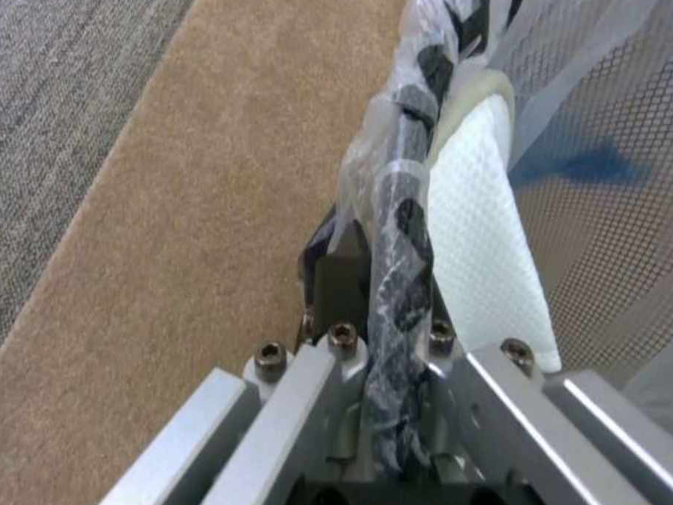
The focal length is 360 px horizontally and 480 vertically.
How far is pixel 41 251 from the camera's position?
0.366 metres

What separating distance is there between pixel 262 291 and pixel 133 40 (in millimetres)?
303

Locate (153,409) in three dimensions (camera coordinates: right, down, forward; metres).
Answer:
(-0.178, 0.115, 0.348)

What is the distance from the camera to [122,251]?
38.1 cm

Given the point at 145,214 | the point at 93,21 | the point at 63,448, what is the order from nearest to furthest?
the point at 63,448
the point at 145,214
the point at 93,21

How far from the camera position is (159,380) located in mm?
356

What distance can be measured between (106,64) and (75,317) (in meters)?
0.241

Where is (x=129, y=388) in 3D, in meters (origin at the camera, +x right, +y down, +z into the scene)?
(-0.202, 0.100, 0.348)

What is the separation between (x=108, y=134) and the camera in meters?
0.417

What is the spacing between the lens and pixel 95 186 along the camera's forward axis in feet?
1.286

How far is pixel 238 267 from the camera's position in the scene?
0.406 metres

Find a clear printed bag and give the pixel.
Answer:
(403,204)

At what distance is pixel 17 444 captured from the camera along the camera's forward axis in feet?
1.034

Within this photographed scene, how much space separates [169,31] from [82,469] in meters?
0.399

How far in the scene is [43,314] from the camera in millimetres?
347

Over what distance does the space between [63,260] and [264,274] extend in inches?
8.06

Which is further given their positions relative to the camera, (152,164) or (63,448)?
(152,164)

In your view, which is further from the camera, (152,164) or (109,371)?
(152,164)
